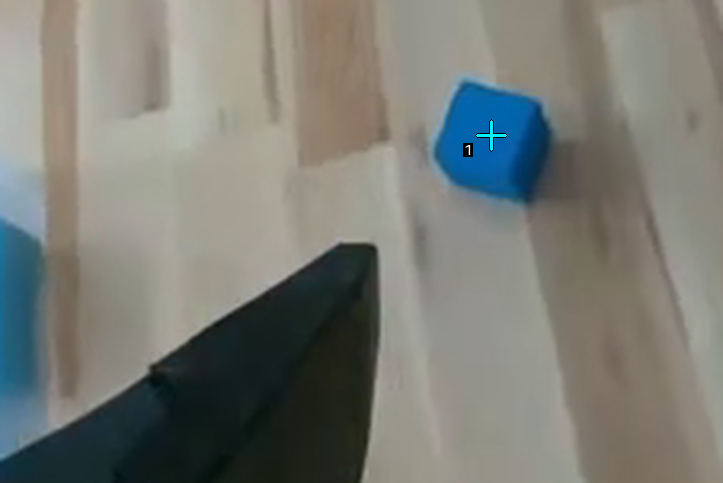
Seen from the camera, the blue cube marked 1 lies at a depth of 14 inches.
